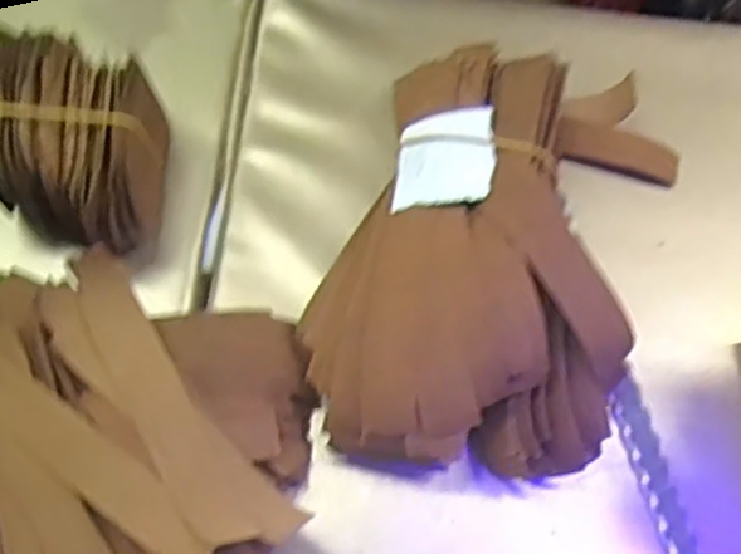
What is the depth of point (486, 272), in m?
0.312
